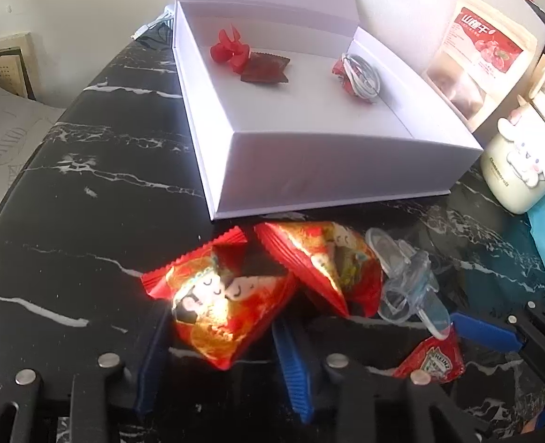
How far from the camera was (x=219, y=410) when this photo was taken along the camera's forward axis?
0.104m

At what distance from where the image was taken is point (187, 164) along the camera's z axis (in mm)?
171

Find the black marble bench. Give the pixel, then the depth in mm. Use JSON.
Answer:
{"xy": [55, 225], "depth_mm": 125}

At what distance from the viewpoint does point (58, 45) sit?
0.469m

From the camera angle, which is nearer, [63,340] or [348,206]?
[63,340]

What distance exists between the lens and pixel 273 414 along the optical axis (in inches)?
4.27

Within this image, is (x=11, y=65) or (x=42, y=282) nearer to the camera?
(x=42, y=282)

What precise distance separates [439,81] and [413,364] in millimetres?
277

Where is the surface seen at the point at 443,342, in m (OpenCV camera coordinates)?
(0.109, 0.072, 0.144)

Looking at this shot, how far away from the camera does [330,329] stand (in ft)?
0.456

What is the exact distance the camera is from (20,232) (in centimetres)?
11.5

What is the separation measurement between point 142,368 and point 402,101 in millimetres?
316

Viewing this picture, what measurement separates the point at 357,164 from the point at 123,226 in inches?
5.18

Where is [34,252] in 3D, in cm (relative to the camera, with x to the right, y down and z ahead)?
(-12.3, 1.6, 11.3)

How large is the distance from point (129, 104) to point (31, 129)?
1.786 feet

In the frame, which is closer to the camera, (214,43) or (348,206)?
(348,206)

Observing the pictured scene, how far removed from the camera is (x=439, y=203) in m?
0.226

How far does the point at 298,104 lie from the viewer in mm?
237
